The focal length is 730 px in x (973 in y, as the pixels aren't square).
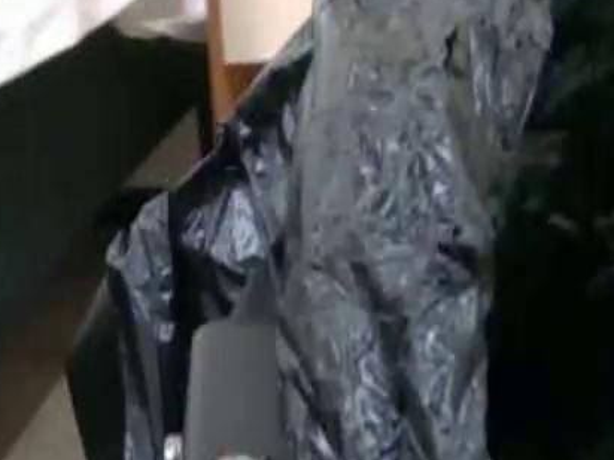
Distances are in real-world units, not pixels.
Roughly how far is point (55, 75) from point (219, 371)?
54.2cm

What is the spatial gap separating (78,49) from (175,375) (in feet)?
1.834

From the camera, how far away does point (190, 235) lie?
13.7cm

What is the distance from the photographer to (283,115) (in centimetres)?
13.5

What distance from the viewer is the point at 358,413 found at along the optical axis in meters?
0.092

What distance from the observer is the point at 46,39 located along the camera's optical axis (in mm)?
482

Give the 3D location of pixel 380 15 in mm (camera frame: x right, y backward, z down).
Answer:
(11, -121, -26)

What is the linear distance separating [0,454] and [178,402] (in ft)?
2.271

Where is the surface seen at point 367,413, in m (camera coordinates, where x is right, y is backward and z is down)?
(0.007, -0.092, 0.017)

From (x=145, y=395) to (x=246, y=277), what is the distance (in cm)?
2.7

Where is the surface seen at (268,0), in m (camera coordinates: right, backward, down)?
(-0.038, -0.693, -0.159)

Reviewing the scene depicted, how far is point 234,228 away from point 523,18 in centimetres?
5.5

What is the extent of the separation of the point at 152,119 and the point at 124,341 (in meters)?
0.710

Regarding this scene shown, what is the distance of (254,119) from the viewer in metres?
0.138

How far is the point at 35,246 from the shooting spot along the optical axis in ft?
1.927

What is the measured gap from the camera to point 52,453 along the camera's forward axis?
0.733m

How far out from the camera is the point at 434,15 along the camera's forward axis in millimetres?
120

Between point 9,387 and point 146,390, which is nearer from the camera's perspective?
point 146,390

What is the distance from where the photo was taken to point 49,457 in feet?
2.390
